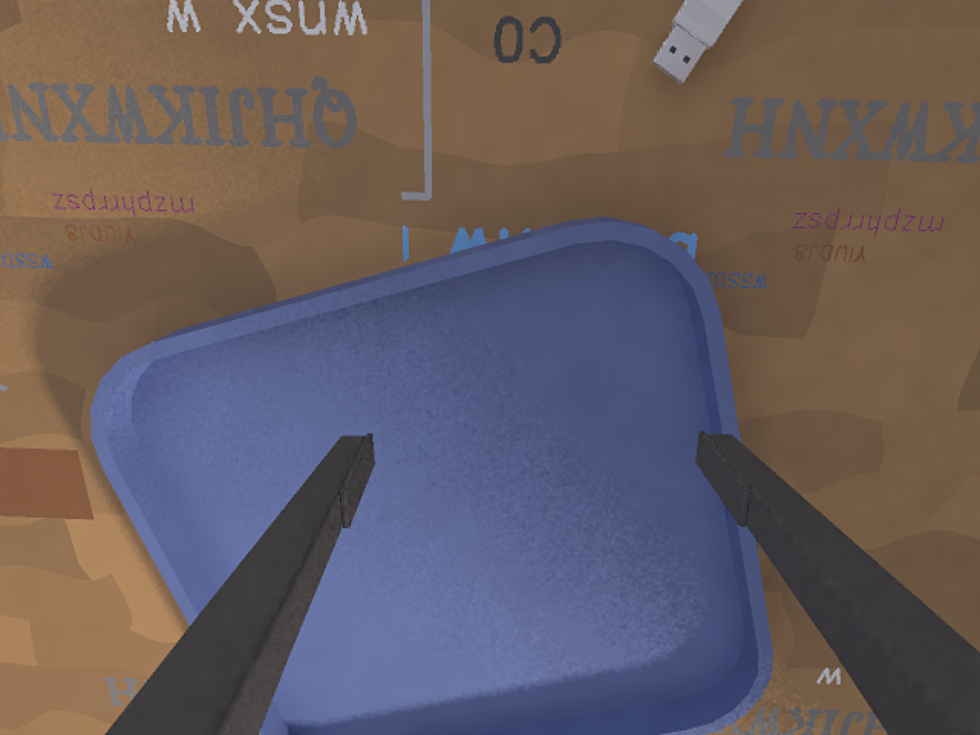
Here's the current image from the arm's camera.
* **the USB stick left/right of gripper:** Right.
* **the tray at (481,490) left/right of gripper:** Left.
* **the spot at (35,126) left/right of gripper:** Left.
* **the spot at (695,163) left/right of gripper:** Right.
